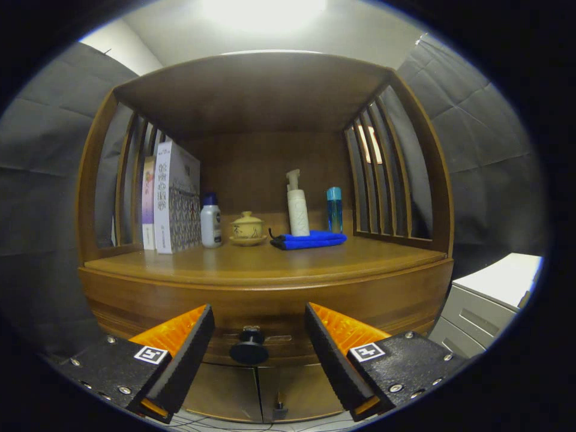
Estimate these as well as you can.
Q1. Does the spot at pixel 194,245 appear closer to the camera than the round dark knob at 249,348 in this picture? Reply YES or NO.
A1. NO.

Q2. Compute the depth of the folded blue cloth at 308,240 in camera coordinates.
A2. 37.4 cm.

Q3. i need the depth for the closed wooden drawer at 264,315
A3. 18.0 cm.

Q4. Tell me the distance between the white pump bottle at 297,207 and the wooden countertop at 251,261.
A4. 22.6 cm.

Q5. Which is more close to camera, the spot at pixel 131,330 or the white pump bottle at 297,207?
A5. The spot at pixel 131,330.

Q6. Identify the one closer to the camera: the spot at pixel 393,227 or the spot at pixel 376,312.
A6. The spot at pixel 376,312.

